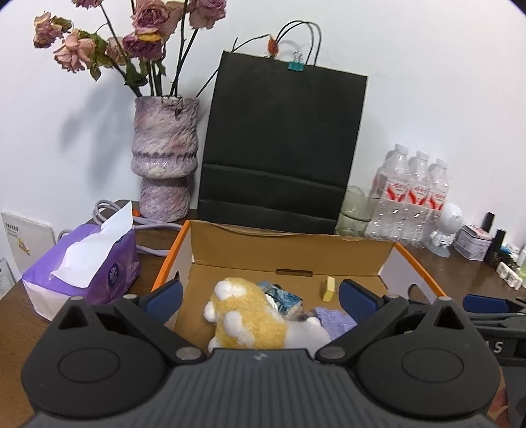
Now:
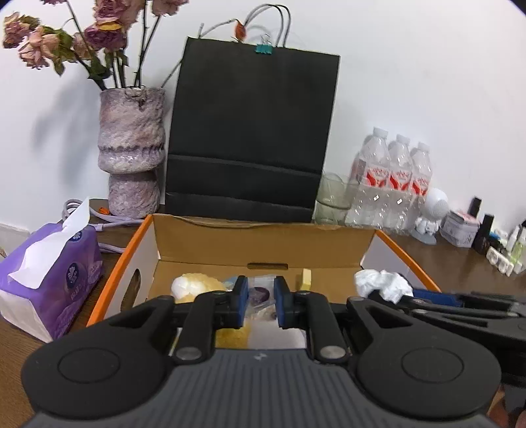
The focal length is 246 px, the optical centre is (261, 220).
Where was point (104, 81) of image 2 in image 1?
[140, 88]
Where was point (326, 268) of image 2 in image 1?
[348, 276]
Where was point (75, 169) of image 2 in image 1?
[104, 170]
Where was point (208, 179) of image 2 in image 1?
[240, 188]
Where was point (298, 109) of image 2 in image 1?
[327, 126]
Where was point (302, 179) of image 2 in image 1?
[328, 193]
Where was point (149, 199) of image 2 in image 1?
[180, 204]
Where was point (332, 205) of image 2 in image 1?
[354, 216]
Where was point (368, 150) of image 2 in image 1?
[389, 165]
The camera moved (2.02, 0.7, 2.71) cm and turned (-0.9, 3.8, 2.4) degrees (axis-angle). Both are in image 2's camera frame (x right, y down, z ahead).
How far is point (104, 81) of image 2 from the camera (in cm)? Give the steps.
Same point in image 1: (140, 88)
Lens distortion: too large to triangulate
Depth ≈ 31.6 cm
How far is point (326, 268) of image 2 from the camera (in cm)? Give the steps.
Same point in image 1: (348, 276)
Lens distortion: too large to triangulate
Depth ≈ 35.9 cm
